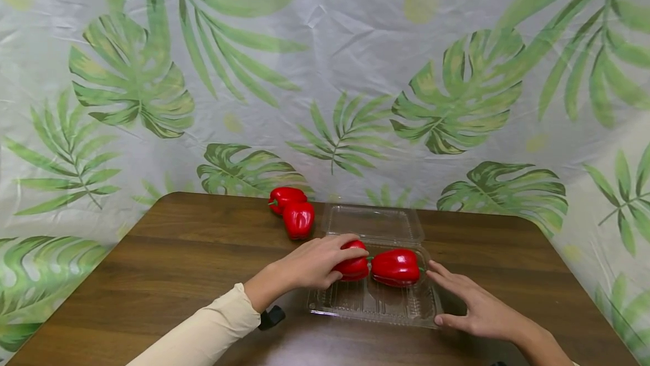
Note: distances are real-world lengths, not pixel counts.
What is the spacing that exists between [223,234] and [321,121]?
1.210 feet

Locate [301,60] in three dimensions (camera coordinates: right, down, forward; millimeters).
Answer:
(-41, -237, 465)

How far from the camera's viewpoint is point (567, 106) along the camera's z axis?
0.478 metres

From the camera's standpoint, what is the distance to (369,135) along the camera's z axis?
0.565 m

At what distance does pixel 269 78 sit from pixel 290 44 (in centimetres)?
7.7

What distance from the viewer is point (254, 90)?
1.693 feet

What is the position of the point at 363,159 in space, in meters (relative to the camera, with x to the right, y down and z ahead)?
(0.089, -0.060, 0.615)

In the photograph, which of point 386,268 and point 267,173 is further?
point 267,173

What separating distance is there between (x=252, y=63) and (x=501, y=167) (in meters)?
0.566

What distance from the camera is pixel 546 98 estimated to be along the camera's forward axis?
0.470m

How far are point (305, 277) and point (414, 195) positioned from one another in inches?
16.05

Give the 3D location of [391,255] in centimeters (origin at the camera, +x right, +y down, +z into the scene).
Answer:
(13.1, 15.8, 53.0)

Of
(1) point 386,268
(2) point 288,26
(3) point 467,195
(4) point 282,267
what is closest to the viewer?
(4) point 282,267

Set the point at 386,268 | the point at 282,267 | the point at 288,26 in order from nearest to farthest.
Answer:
the point at 282,267 < the point at 288,26 < the point at 386,268

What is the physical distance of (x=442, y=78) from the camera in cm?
47.3

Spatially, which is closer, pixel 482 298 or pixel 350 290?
pixel 482 298

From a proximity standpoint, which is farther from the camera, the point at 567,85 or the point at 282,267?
the point at 567,85

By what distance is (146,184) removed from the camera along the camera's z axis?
67.7 cm

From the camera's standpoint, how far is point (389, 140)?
564 millimetres

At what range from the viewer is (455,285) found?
444 millimetres

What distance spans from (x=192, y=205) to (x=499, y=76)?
2.467 feet

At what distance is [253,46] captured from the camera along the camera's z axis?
1.515 feet

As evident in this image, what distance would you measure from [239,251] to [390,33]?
0.550 meters
